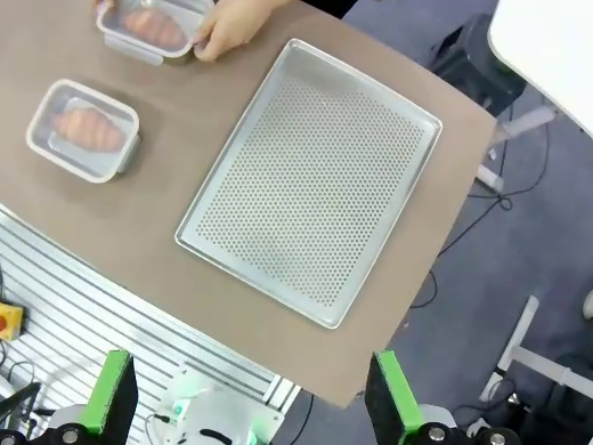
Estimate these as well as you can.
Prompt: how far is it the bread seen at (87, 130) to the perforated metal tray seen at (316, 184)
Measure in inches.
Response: 15.4 inches.

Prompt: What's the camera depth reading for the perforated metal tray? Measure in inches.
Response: 26.2 inches.

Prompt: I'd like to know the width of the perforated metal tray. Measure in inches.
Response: 12.1 inches.

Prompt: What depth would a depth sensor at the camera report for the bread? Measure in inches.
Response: 25.1 inches.

